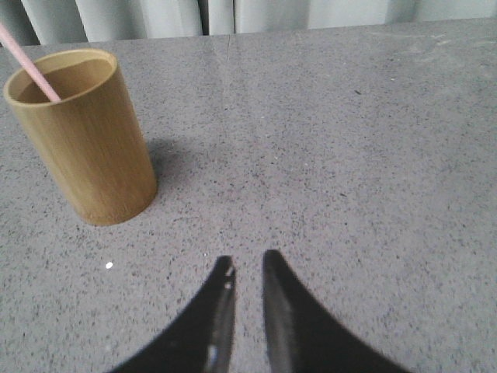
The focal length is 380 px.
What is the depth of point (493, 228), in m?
0.314
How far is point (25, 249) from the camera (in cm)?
33.0
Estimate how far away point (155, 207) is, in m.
0.355
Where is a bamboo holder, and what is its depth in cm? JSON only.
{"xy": [87, 137], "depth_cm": 27.7}
